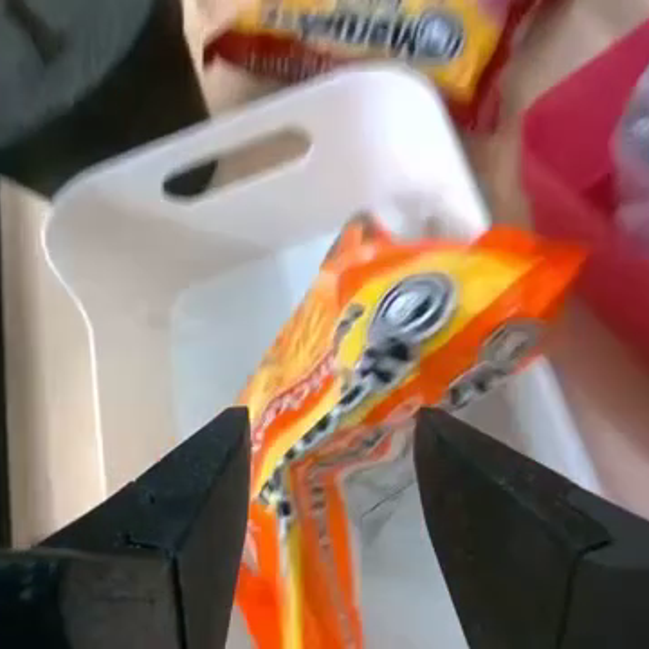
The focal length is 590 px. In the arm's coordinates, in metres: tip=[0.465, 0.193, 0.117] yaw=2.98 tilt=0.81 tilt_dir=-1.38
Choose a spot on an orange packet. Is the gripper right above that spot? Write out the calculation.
Orange packet: at (375, 390)
Spot straight below the gripper: (371, 462)
Gap right in the image: about 0.005 m
Gap up in the image: about 0.013 m
Image right, in the arm's axes = (cos(yaw), sin(yaw)) = (cos(2.98), sin(2.98)) = (-0.987, 0.161)
Image up, in the arm's axes = (-sin(yaw), cos(yaw)) = (-0.161, -0.987)
Move = gap right * image right + gap up * image up = 0.005 * (-0.987, 0.161) + 0.013 * (-0.161, -0.987) = (-0.007, -0.012) m
Target = tip + move = (0.465, 0.193) + (-0.007, -0.012) = (0.458, 0.181) m
Length of the move = sqrt((-0.007)^2 + (-0.012)^2) = 0.014 m
Lined up (within 0.02 m)? 0.014 < 0.02, so yes
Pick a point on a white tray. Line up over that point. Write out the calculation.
White tray: at (141, 271)
Spot straight below the gripper: (371, 462)
Gap right in the image: about -0.090 m
Gap up in the image: about 0.083 m
Image right, in the arm's axes = (cos(yaw), sin(yaw)) = (cos(2.98), sin(2.98)) = (-0.987, 0.161)
Image up, in the arm's axes = (-sin(yaw), cos(yaw)) = (-0.161, -0.987)
Move = gap right * image right + gap up * image up = -0.090 * (-0.987, 0.161) + 0.083 * (-0.161, -0.987) = (0.075, -0.096) m
Target = tip + move = (0.465, 0.193) + (0.075, -0.096) = (0.540, 0.097) m
Length of the move = sqrt(0.075^2 + (-0.096)^2) = 0.122 m
Already lined up (within 0.02 m)? 0.122 >= 0.02, so no
